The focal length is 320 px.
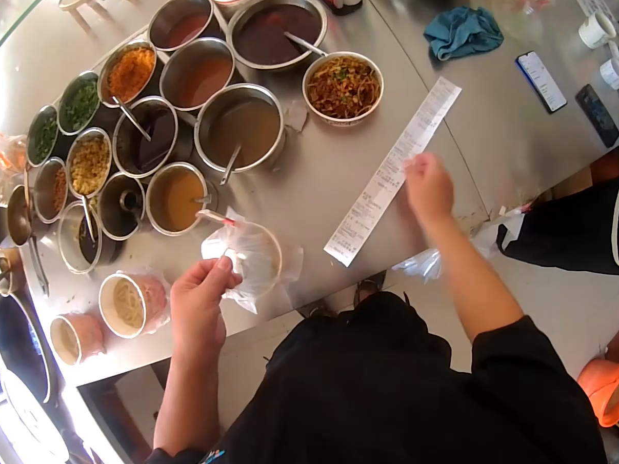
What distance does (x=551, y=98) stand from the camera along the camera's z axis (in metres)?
0.524

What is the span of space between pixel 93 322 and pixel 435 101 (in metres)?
0.911

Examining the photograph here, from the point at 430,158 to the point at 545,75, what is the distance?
439mm

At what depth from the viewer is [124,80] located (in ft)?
1.849

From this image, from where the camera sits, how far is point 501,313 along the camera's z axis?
0.348 meters

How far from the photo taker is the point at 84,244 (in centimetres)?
59.9

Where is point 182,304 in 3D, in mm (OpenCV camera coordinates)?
(-144, 82, 331)

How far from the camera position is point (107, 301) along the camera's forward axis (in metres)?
0.548

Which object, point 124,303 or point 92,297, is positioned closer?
point 124,303

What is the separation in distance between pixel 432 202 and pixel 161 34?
2.169 feet

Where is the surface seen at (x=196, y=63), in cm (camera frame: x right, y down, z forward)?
(-24.2, -34.6, 56.3)

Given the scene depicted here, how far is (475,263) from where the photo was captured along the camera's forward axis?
38.4cm

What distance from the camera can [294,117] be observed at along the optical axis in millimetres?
566

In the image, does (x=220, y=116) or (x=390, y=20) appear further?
(x=390, y=20)

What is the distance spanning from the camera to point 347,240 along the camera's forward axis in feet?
1.870

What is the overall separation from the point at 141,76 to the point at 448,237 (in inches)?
27.49

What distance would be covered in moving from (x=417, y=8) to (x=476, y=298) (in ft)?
2.395

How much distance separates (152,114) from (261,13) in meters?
0.325

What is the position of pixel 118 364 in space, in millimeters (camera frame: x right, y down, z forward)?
(-492, 338, 650)

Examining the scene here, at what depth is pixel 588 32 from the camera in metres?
0.483
